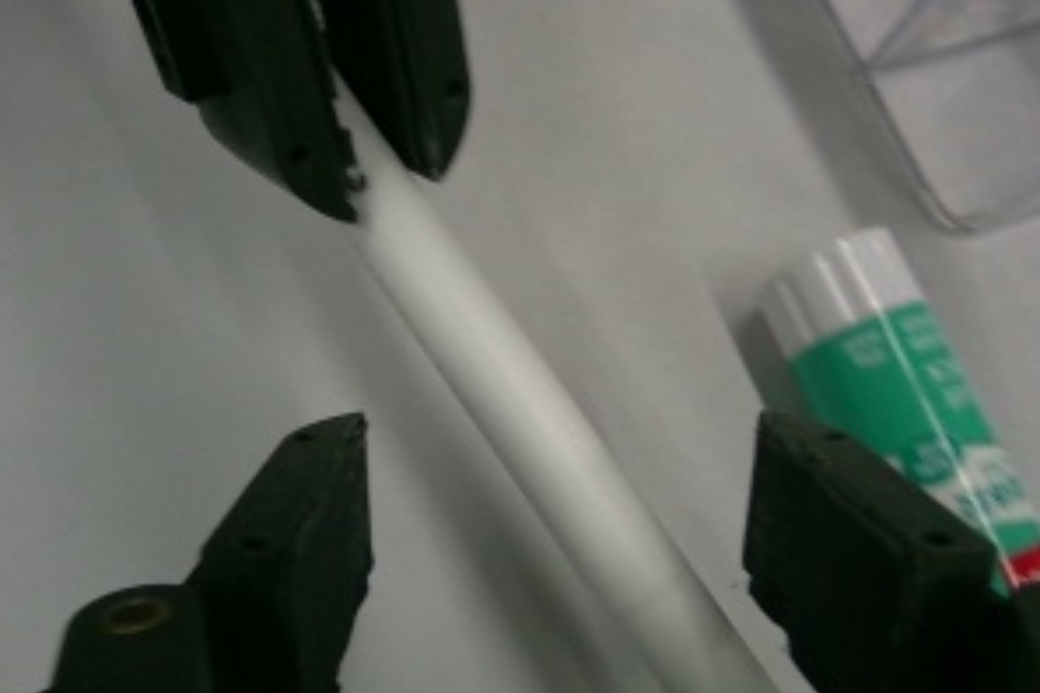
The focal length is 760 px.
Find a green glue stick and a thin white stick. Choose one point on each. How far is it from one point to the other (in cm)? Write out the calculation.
Green glue stick: pixel (877, 365), depth ≈ 12.4 cm
Thin white stick: pixel (625, 551), depth ≈ 9.4 cm
Difference in the image plane ≈ 5.3 cm
Depth difference = 12.4 − 9.4 = 3.0 cm
Distance = √(difference in the image plane² + depth difference²) = √(5.3² + 3.0²) = 6.1 cm
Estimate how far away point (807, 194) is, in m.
0.160
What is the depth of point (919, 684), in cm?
6.8
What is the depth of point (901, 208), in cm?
16.2
